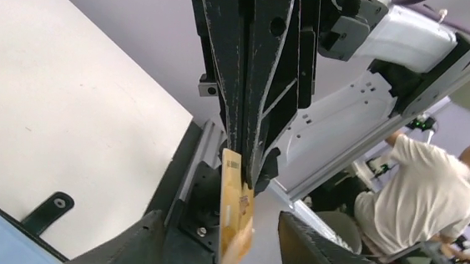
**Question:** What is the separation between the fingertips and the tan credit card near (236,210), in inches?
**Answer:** 0.8 in

